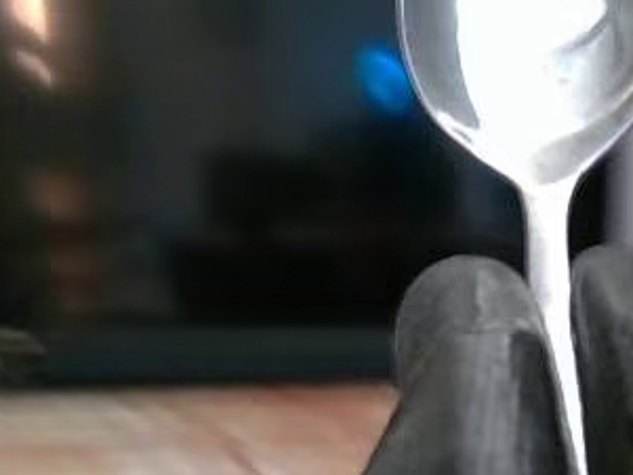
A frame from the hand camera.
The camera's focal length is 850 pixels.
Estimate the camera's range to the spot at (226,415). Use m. 0.804 m
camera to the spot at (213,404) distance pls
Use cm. 84.2 cm
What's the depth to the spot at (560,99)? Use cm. 11.2 cm
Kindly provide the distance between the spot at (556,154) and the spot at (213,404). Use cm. 76.4 cm
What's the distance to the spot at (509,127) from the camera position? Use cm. 11.5 cm
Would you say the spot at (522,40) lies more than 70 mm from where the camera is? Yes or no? Yes
